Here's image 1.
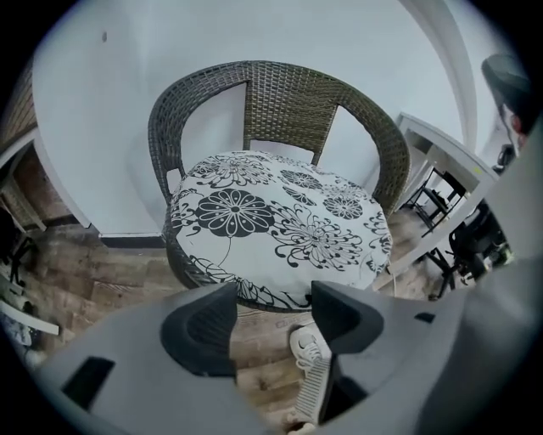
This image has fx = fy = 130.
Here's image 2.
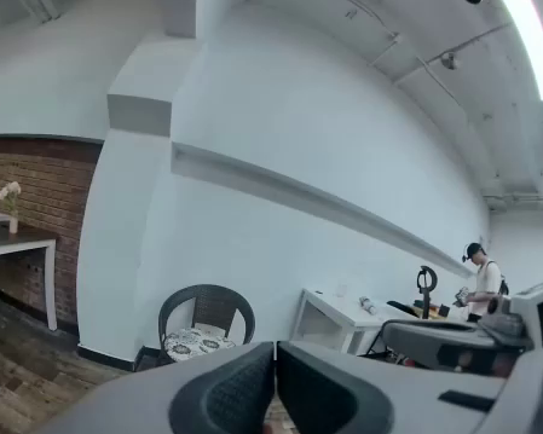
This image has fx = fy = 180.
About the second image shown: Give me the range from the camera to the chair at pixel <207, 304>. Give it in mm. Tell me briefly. Depth: 1043 mm.
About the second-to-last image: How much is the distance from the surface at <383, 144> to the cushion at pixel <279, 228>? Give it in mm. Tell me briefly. Roughly 344 mm.
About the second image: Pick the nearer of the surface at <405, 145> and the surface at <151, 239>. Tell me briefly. Closer: the surface at <151, 239>
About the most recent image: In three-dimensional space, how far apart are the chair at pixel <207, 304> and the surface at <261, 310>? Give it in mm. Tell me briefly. About 406 mm.
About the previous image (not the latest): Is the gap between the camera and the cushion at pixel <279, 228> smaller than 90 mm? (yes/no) no
